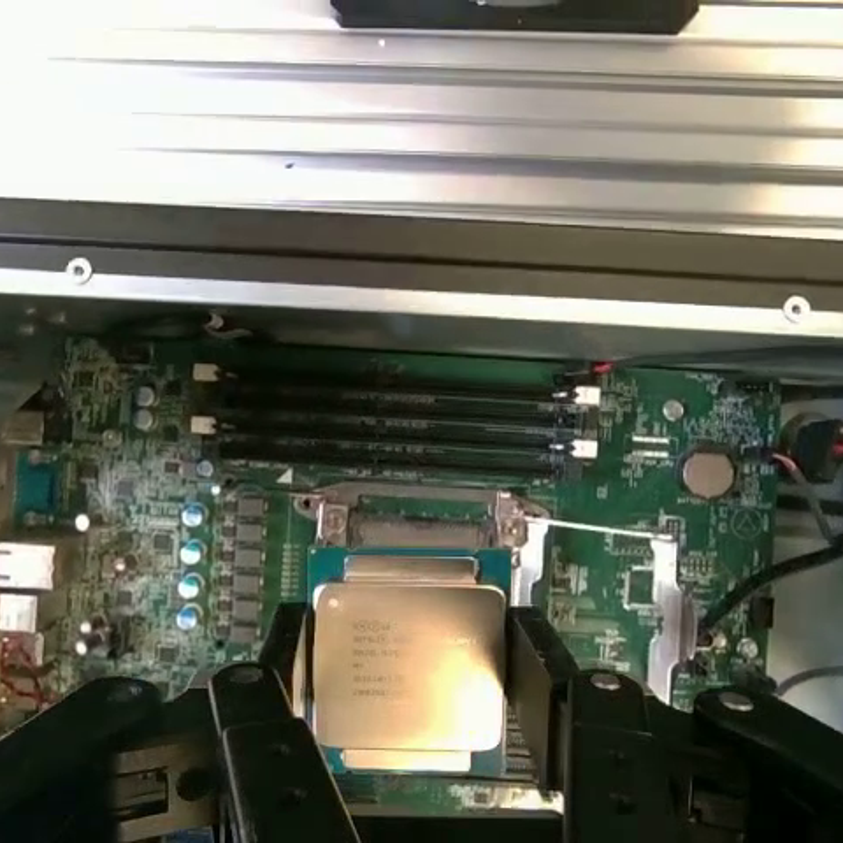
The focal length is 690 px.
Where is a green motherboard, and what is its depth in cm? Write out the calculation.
Location: (194, 452)
Edge pixels: (14, 516), (771, 516)
Size in pixels = 771 - 14 = 757 px
Real size ≈ 31.2 cm
Depth = focal length · real size / size in pixels = 690 · 31.2 / 757 = 28.4 cm
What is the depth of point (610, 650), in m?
0.28
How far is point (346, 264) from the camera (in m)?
0.13
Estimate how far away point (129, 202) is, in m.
0.14
